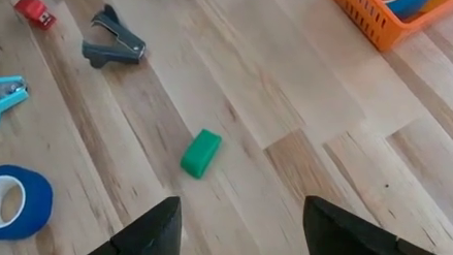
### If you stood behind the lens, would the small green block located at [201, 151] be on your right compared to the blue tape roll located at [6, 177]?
yes

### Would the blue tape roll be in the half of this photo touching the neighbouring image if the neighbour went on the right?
no

